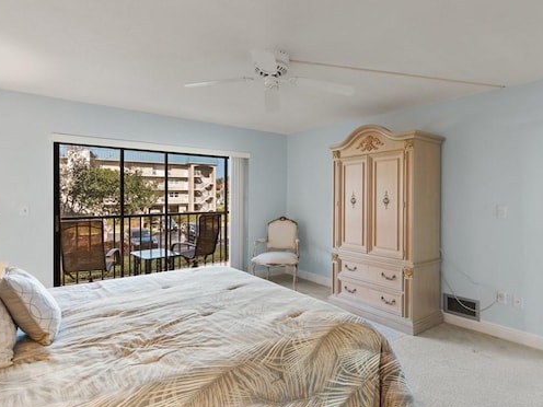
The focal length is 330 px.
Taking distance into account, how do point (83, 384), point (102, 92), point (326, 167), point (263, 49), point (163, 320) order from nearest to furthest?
point (83, 384) → point (163, 320) → point (263, 49) → point (102, 92) → point (326, 167)

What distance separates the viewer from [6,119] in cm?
354

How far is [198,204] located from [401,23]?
14.0 ft

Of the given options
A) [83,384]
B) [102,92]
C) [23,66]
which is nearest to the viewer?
[83,384]

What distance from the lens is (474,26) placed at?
193 centimetres

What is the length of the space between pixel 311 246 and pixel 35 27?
413cm

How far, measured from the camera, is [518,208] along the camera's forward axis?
2.94 metres

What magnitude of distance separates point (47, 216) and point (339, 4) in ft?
12.0

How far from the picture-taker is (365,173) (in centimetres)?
371

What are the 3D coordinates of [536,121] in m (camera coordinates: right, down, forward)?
(2.41, -0.74, 2.79)

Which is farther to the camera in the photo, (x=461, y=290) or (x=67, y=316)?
(x=461, y=290)

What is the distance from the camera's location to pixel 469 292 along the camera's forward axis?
130 inches

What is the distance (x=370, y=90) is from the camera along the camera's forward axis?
3.19 metres

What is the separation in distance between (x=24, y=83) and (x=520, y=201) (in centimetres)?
482

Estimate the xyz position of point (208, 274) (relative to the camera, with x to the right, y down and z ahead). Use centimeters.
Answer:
(-50, 57, 273)

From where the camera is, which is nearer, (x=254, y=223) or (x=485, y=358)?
(x=485, y=358)

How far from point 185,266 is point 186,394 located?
15.3ft

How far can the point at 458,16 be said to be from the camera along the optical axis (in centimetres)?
183

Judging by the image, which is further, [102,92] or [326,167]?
[326,167]

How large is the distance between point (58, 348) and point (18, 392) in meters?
0.32

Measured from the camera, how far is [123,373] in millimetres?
1289

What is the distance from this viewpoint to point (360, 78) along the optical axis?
2.86 metres

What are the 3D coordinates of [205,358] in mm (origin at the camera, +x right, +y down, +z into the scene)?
(-264, 629, 1380)
